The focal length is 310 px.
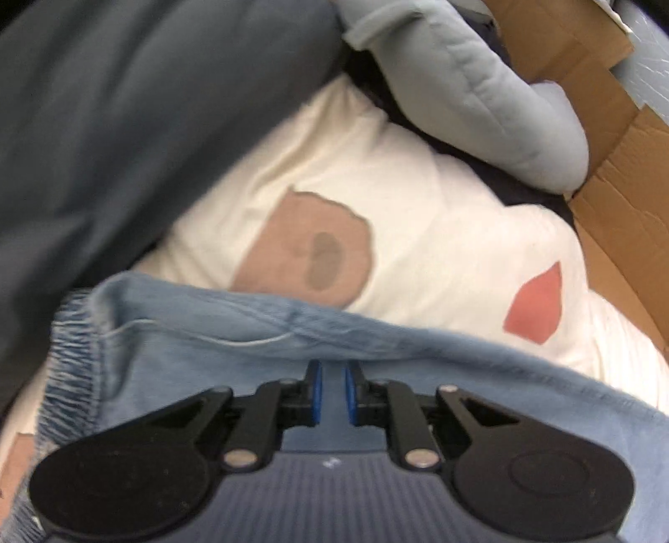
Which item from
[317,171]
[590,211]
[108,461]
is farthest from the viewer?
[590,211]

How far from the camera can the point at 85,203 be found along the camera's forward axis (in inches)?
5.80

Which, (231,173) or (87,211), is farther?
(231,173)

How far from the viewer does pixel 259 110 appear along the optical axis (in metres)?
0.188

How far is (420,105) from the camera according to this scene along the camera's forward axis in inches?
7.50

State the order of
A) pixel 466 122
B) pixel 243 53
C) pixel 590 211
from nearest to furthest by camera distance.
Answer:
1. pixel 243 53
2. pixel 466 122
3. pixel 590 211

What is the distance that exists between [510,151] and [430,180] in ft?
0.237

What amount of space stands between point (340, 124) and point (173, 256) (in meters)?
0.173

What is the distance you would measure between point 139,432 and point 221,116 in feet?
0.618

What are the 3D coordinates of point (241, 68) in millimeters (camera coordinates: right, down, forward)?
(-60, -146, 155)

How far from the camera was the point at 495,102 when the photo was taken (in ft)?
0.541

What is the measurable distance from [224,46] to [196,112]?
47mm

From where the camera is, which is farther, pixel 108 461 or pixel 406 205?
pixel 406 205

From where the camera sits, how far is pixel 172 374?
6.76 inches

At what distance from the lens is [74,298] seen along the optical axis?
0.548 feet

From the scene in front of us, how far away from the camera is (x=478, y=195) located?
20.4cm

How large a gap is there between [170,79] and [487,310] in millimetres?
245

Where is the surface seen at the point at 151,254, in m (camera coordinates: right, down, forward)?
(-0.144, -0.031, 0.215)

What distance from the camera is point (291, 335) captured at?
162 mm

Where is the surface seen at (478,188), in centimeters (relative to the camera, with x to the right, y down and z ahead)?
(10.9, -7.9, 20.8)

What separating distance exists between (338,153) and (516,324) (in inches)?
7.19

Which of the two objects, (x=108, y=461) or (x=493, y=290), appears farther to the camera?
(x=493, y=290)

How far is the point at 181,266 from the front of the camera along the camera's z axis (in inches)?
8.43
